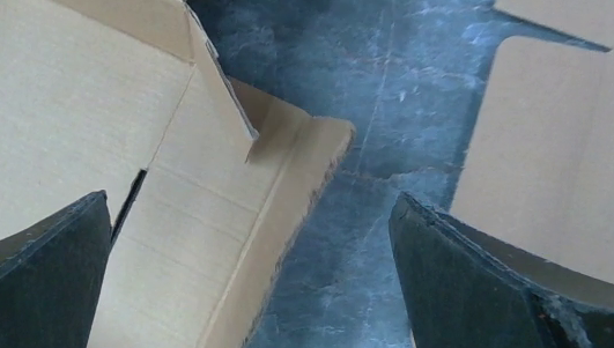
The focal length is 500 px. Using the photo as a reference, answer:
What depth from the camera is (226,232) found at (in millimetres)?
256

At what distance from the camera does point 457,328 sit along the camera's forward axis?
0.346 ft

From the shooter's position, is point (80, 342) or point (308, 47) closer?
point (80, 342)

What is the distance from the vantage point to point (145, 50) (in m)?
0.265

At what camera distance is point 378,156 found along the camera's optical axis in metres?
0.260

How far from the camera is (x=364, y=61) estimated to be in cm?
26.5

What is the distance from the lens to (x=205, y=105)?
26.2 cm

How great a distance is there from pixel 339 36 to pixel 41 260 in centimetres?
20.6

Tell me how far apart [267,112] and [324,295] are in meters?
0.097

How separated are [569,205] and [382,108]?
0.099 metres

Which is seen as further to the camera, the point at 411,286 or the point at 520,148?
the point at 520,148

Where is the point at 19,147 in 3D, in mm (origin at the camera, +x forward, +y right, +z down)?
(258, -158, -14)

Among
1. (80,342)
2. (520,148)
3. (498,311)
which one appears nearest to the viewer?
(498,311)

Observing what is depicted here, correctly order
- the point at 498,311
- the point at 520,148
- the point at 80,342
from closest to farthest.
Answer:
1. the point at 498,311
2. the point at 80,342
3. the point at 520,148

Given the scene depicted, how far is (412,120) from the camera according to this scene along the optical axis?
26.2 cm

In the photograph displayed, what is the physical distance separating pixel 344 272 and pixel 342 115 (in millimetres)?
80

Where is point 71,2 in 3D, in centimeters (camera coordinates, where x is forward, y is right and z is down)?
(25.7, -13.0, -9.4)

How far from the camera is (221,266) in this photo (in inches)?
9.99

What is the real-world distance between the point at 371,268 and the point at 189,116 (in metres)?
0.122

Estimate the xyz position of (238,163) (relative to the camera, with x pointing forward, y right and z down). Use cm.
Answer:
(25.9, -3.6, -0.6)

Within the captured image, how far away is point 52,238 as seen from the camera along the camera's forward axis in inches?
3.96

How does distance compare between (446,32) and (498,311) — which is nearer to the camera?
(498,311)

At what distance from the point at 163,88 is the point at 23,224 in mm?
105
